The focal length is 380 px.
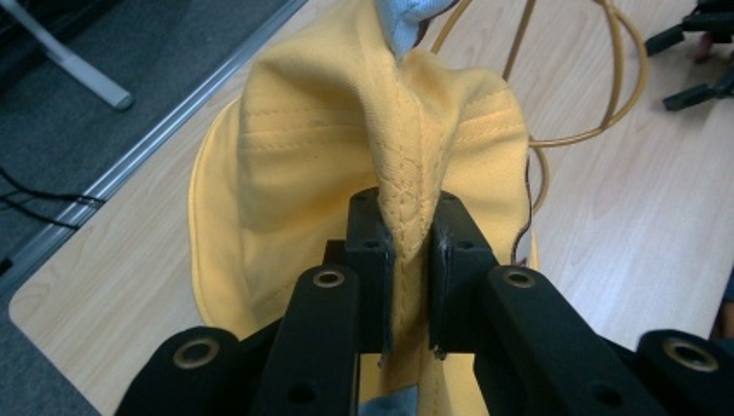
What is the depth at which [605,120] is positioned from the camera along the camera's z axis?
43.5cm

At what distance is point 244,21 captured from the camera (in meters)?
1.40

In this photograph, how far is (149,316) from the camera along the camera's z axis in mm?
384

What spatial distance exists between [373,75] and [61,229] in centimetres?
137.4

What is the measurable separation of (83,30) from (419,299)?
190.3cm

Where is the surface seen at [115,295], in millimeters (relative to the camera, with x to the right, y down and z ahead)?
(-267, 92, 394)

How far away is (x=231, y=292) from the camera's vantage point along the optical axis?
0.23 metres

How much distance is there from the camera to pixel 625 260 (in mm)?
370

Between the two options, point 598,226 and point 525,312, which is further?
point 598,226

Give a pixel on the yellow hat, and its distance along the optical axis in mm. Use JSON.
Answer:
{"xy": [381, 141], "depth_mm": 88}

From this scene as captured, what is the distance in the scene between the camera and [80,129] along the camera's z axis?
125.9 centimetres

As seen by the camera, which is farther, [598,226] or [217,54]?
[217,54]

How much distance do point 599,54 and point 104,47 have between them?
1644mm

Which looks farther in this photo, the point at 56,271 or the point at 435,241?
the point at 56,271

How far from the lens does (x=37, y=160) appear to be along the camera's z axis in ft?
4.00

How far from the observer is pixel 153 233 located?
16.57 inches

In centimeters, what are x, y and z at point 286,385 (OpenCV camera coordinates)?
(-1.1, 2.3, 4.9)

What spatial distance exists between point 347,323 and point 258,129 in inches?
3.67
